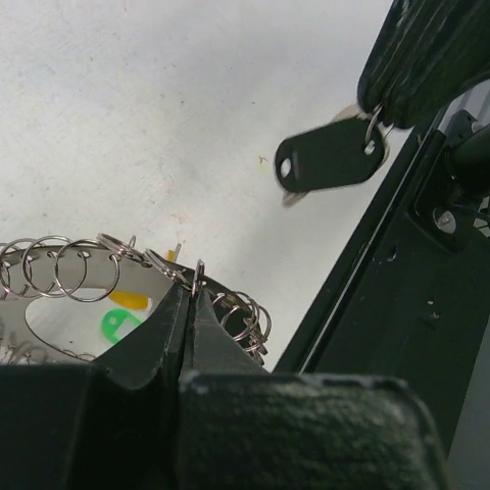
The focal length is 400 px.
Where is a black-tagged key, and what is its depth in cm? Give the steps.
Pixel: (333, 155)
Edges: (325, 126), (335, 187)
Span in the image = sqrt((335 - 325)^2 + (187 - 126)^2) = 62 px
Actual span: about 2.0 cm
Depth = focal length * actual span / span in the image = 400 * 2.0 / 62 = 12.9 cm
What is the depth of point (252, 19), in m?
0.42
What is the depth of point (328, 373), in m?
0.31
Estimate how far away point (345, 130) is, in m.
0.12
